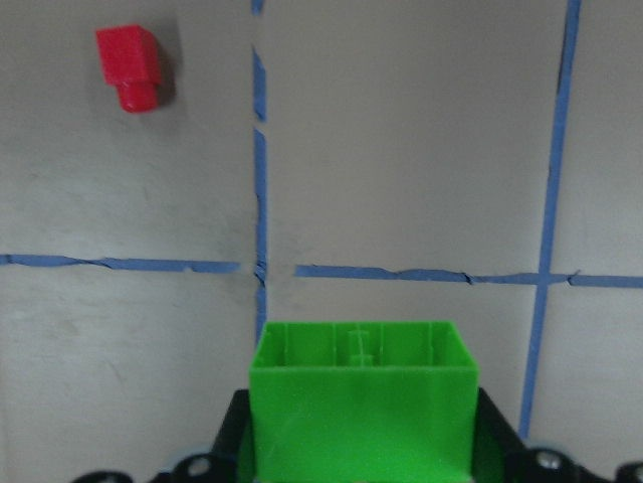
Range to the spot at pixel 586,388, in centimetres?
approx. 41.0 centimetres
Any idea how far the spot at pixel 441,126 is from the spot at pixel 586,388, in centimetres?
approx. 26.4 centimetres
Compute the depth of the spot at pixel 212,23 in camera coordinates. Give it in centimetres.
approx. 34.9 centimetres
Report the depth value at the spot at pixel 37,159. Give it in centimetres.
approx. 36.9 centimetres
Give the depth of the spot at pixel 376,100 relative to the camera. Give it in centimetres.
approx. 36.0 centimetres
